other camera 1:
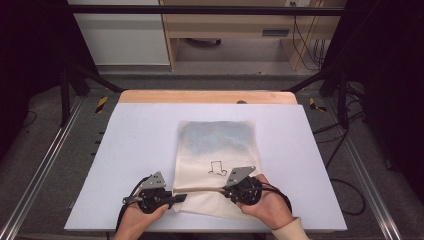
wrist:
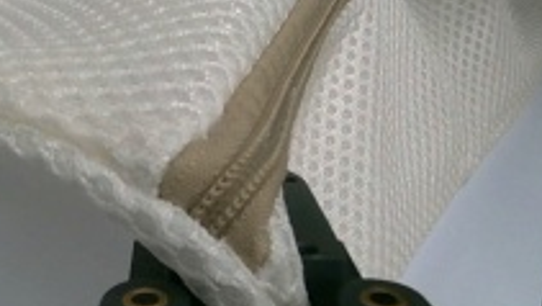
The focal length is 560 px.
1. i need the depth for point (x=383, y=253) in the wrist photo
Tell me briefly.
Maybe 17.5 centimetres.
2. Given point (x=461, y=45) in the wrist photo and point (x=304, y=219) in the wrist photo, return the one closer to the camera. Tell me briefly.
The closer one is point (x=304, y=219) in the wrist photo.
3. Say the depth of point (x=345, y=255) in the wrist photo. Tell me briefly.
About 8.6 centimetres from the camera.
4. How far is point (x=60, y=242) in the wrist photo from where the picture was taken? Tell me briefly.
Roughly 15.0 centimetres from the viewpoint.
